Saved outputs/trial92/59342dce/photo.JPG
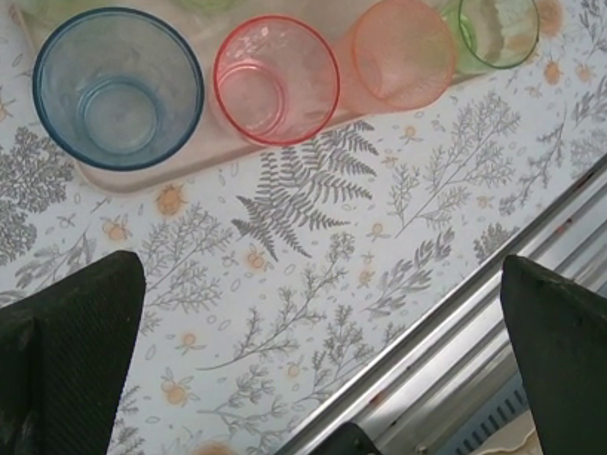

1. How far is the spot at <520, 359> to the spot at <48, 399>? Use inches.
Around 3.9 inches.
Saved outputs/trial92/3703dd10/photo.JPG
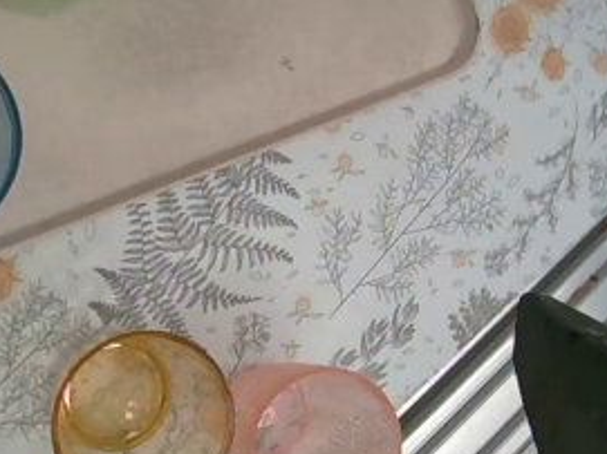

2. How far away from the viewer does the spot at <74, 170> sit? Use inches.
Estimated at 18.4 inches.
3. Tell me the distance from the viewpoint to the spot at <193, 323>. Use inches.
19.4 inches from the camera.
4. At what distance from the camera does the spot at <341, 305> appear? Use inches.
The spot at <341, 305> sits about 20.7 inches away.
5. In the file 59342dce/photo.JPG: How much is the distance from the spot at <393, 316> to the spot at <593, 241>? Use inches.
That's roughly 8.9 inches.
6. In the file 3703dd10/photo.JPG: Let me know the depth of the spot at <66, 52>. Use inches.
18.3 inches from the camera.
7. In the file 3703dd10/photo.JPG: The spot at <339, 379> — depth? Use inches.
It's 16.5 inches away.
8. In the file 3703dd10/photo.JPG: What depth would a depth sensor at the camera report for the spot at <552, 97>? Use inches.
Looks like 23.0 inches.
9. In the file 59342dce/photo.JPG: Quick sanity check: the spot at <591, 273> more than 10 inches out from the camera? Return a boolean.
true
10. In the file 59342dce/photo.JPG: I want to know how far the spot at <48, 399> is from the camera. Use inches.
It's about 4.0 inches away.
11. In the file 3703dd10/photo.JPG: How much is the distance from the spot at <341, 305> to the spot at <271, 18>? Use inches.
Best guess: 6.8 inches.
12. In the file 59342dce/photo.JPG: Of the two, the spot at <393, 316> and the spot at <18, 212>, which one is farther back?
The spot at <393, 316> is further.
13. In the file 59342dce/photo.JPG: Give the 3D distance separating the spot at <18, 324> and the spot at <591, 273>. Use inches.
The distance is about 22.8 inches.
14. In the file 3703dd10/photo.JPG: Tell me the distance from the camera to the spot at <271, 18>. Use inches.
Maybe 20.1 inches.
